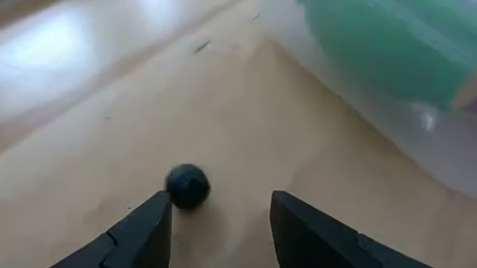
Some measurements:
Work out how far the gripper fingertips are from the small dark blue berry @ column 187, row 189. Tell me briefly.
Estimated at 0.7 inches.
